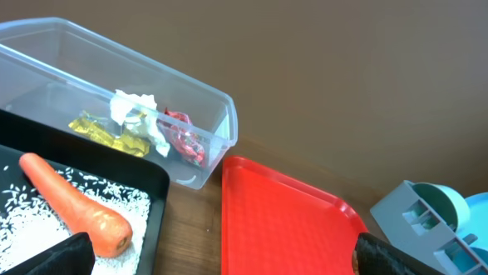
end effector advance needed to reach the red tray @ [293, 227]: 26 cm
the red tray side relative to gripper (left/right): right
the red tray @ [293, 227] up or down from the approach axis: down
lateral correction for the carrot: left: 12 cm
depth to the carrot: 24 cm
